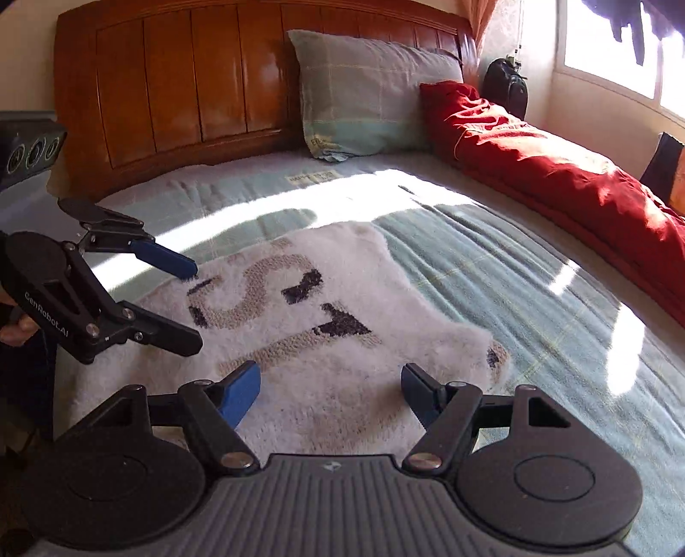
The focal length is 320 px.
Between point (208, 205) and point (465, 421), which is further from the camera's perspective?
point (208, 205)

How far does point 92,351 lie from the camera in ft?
0.39

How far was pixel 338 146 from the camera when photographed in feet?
2.48

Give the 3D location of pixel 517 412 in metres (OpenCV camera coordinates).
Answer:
(0.049, 0.031, 0.070)

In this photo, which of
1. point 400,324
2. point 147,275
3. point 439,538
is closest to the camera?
point 439,538

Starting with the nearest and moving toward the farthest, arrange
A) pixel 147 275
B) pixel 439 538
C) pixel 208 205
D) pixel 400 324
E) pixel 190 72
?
pixel 439 538 → pixel 400 324 → pixel 147 275 → pixel 208 205 → pixel 190 72

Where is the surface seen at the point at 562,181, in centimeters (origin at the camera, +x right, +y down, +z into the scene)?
(45.6, -22.5, 48.0)

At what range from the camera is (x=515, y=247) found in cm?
41.7

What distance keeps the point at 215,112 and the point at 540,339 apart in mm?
825

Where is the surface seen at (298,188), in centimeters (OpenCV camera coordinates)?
(-5.8, -19.1, 54.8)

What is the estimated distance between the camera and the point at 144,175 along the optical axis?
2.204ft

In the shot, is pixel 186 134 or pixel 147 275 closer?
pixel 147 275

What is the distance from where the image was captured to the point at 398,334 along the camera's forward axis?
0.581 ft

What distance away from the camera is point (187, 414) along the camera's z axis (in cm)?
7.7

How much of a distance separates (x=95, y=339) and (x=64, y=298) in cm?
3.0

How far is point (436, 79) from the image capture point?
76.1 centimetres

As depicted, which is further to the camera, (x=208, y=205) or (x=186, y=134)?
(x=186, y=134)

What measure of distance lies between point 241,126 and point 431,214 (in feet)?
1.83

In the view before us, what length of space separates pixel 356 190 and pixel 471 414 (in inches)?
20.38

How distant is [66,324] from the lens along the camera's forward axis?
11.1 cm

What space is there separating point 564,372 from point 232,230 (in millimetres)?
445

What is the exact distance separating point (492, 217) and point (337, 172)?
1.052 ft

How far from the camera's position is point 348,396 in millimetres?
143
